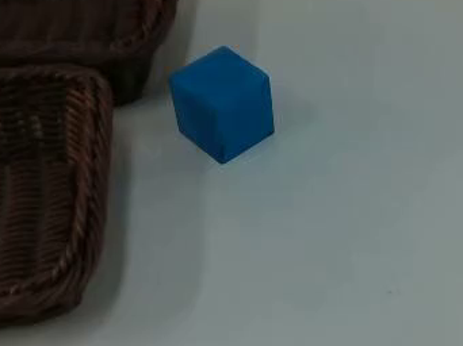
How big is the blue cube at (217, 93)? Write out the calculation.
True span ~ 6.7 cm
Edge pixels: (197, 59), (249, 146)
Span in the image = sqrt((249 - 197)**2 + (146 - 59)**2) = 101 px
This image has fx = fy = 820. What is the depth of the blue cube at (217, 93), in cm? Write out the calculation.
Depth = focal length * true span / span in the image = 820 * 6.7 / 101 = 54.4 cm
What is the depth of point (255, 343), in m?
0.473
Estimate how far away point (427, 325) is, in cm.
47.9
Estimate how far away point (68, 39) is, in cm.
63.4
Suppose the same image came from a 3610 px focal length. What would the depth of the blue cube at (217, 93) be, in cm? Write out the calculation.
Depth = focal length * true span / span in the image = 3610 * 6.7 / 101 = 239.5 cm
